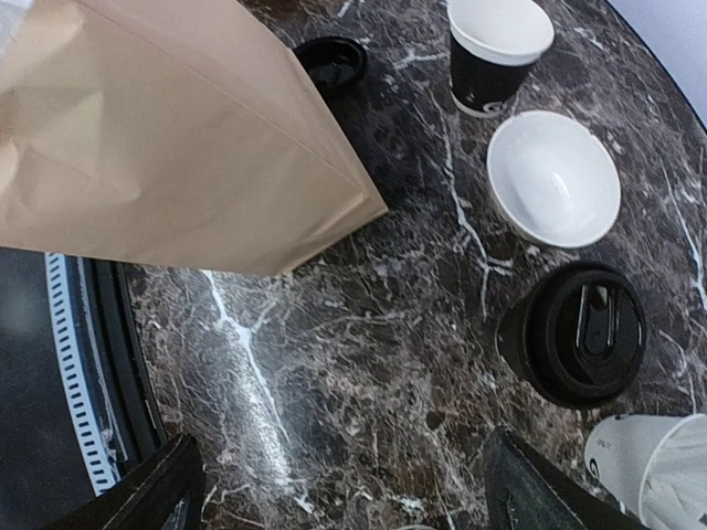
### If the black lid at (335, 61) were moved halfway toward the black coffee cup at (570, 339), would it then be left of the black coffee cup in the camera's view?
yes

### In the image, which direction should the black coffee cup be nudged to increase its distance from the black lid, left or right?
right

